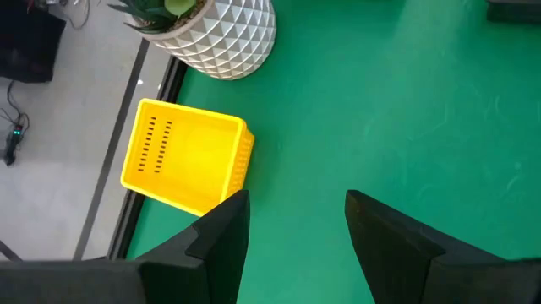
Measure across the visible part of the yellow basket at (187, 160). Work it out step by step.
Physical size ≈ 15.2 cm
Edge pixels: (129, 144), (245, 173)
Size in the image = √((245 − 129)² + (173 − 144)²) = 120 px
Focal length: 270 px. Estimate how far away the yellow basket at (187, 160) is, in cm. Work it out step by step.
Depth = focal length × physical size / size in the image = 270 × 15.2 / 120 = 34.2 cm
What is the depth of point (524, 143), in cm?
24.8
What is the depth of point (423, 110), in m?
0.282
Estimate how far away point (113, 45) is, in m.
1.755
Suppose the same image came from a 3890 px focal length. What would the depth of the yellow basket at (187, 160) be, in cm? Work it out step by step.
Depth = focal length × physical size / size in the image = 3890 × 15.2 / 120 = 492.7 cm
